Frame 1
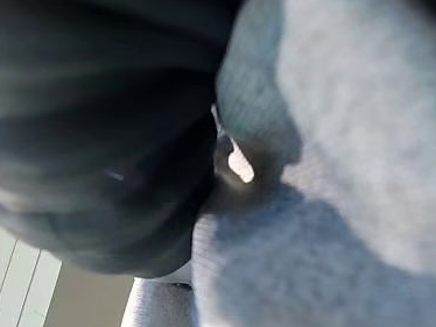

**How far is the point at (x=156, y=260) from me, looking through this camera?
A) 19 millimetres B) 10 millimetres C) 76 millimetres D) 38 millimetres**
C

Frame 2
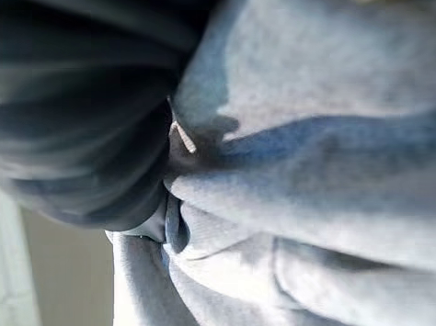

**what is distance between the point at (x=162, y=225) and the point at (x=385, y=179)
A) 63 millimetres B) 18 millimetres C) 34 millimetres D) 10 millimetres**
A

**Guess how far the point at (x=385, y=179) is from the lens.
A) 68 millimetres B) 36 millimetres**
A

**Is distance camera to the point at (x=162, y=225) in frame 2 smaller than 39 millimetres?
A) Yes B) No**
B

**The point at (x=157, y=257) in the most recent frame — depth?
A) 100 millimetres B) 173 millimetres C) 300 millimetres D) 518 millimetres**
A

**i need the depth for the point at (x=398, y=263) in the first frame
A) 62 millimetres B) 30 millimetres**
A

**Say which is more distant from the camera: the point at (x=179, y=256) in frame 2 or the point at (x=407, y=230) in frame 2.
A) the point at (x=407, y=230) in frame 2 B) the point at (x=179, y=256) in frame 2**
B

